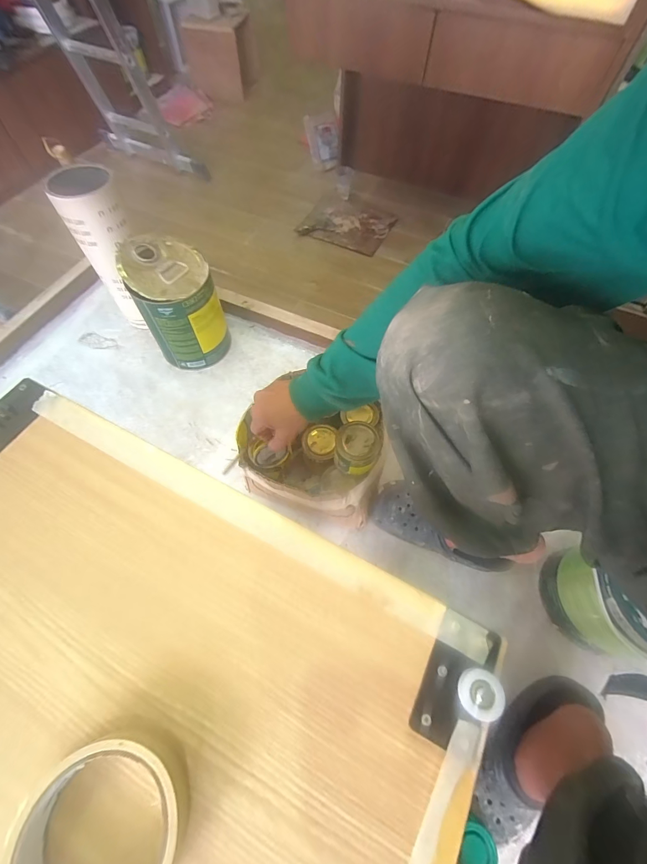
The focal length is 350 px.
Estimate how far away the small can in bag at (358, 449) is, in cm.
58.8
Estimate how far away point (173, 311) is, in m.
0.68
